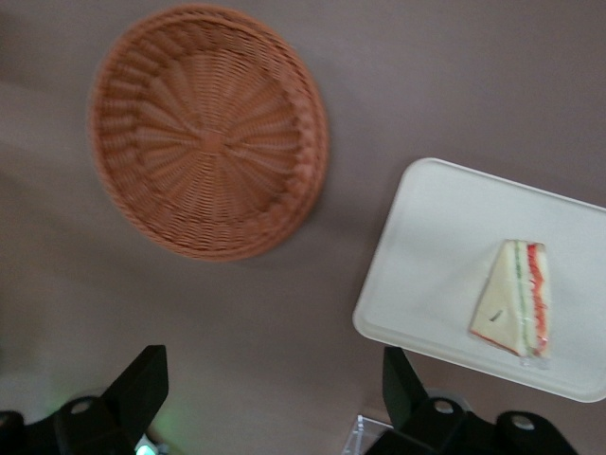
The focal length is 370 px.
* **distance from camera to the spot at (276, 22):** 435 millimeters
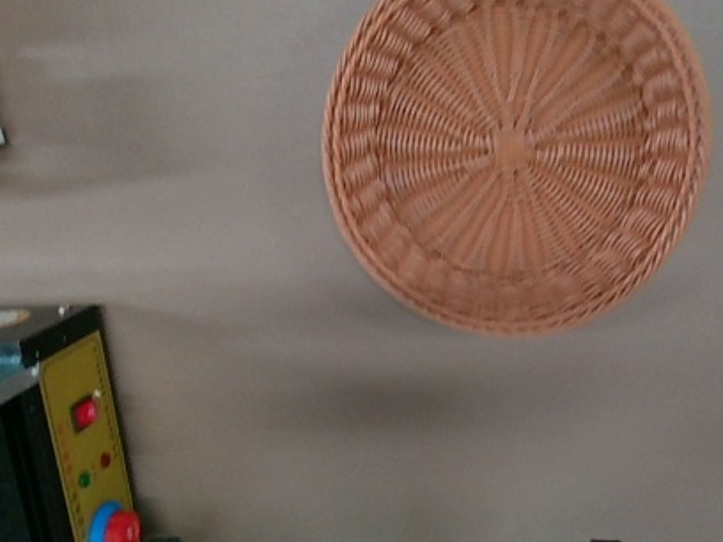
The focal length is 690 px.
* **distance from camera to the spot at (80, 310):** 639 millimeters
